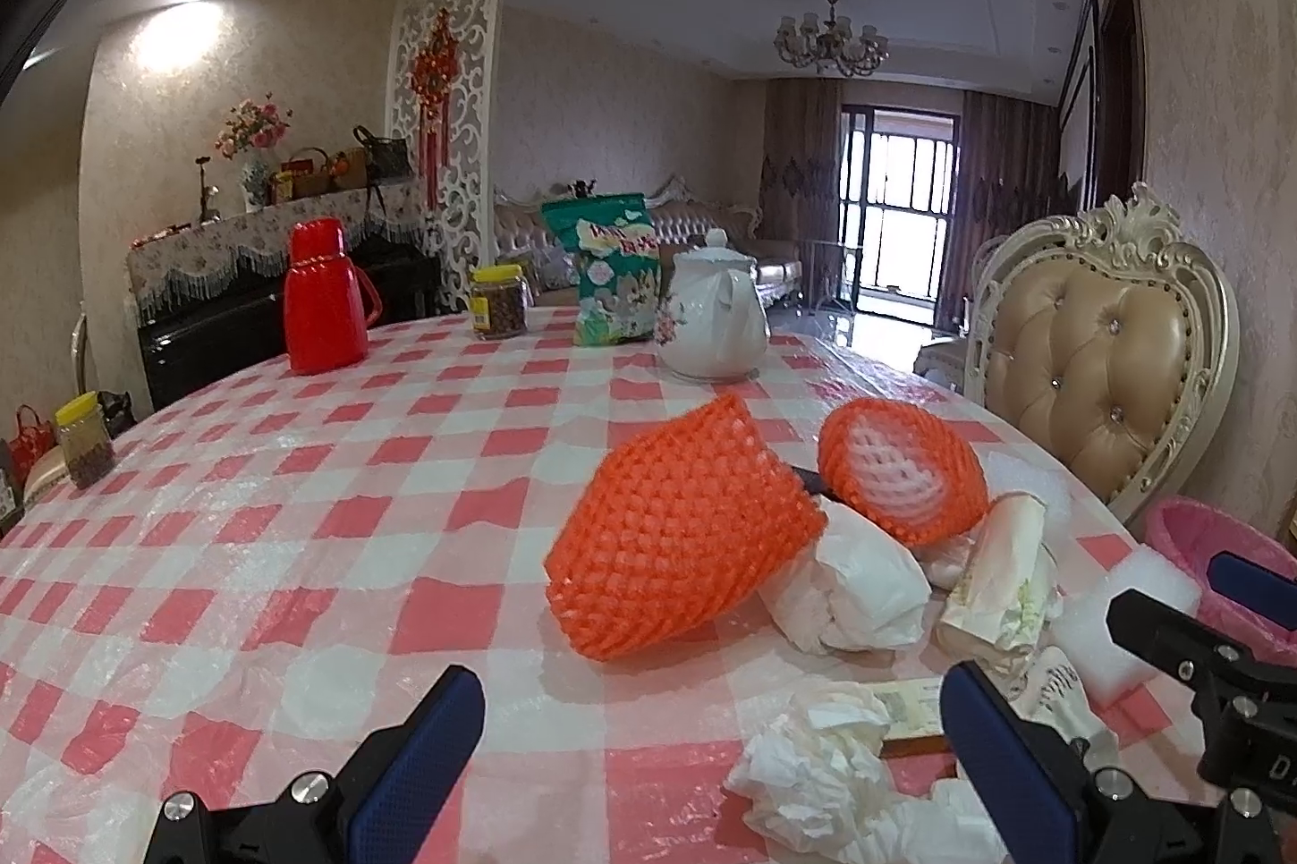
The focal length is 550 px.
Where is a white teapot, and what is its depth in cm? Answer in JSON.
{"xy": [716, 313], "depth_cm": 54.0}
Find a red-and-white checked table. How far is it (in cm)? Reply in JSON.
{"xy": [267, 571], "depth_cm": 27.8}
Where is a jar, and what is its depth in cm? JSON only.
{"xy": [500, 301], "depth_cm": 73.6}
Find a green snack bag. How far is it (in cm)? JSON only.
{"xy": [617, 271], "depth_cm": 67.5}
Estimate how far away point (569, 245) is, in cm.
65.0
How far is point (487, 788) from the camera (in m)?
0.181
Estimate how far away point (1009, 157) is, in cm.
369.1
